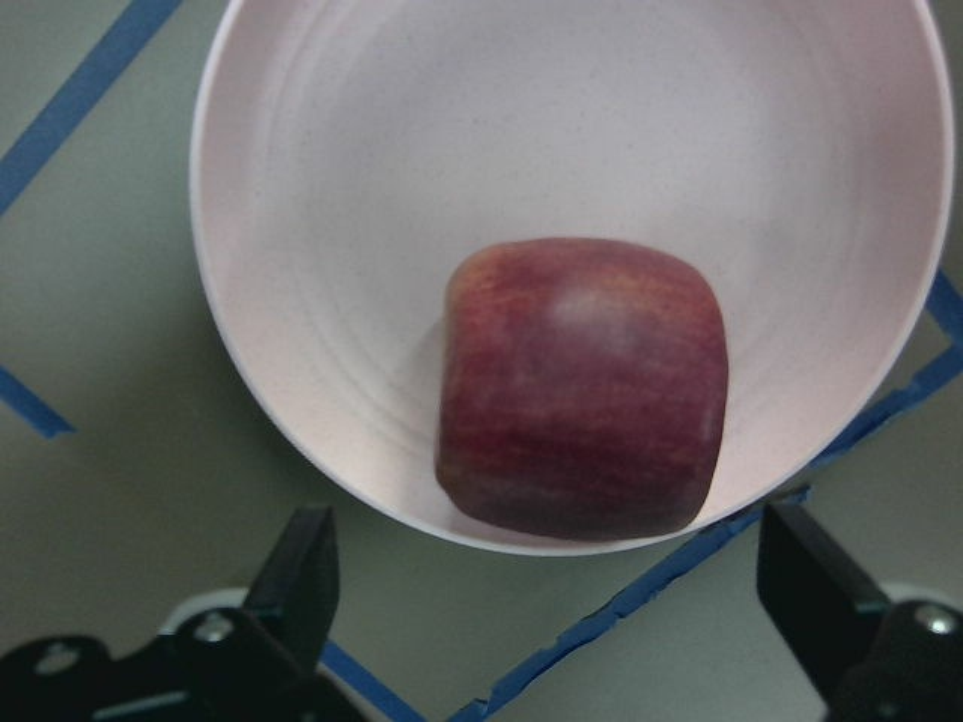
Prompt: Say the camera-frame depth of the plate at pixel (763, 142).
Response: about 19.8 cm

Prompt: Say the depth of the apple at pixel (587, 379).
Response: about 14.8 cm

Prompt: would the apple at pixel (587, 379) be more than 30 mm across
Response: yes

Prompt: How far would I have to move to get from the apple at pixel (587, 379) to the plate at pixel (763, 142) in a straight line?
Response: about 10.0 cm

